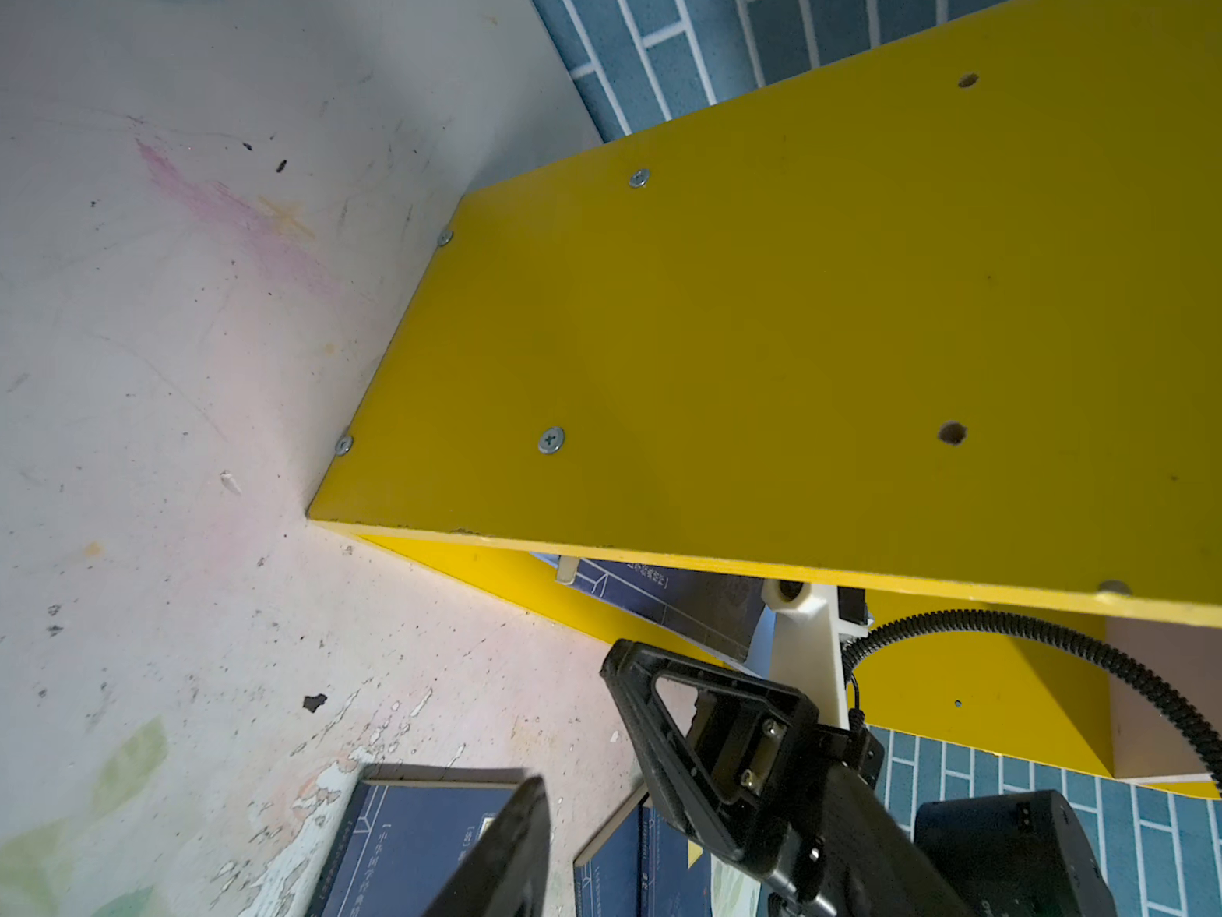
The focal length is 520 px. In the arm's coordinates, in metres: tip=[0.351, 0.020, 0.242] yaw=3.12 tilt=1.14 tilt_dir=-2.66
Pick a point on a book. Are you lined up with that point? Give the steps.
Book: pixel (418, 814)
Where the gripper would land if lowered vertically: (141, 638)
Offset right in the picture ≈ 0.107 m
Offset up in the picture ≈ -0.117 m
Picture right, in the arm's axes = (cos(yaw), sin(yaw)) = (cos(3.12), sin(3.12)) = (-1.000, 0.022)
Picture up, in the arm's axes = (-sin(yaw), cos(yaw)) = (-0.022, -1.000)
Move = offset right × picture right + offset up × picture up = 0.107 × (-1.000, 0.022) + (-0.117) × (-0.022, -1.000) = (-0.104, 0.119) m
New position = tip + move = (0.351, 0.020) + (-0.104, 0.119) = (0.247, 0.139) m
Distance to move = √((-0.104)² + 0.119²) = 0.158 m
Lined up (within 0.02 m)? 0.158 ≥ 0.02, so no
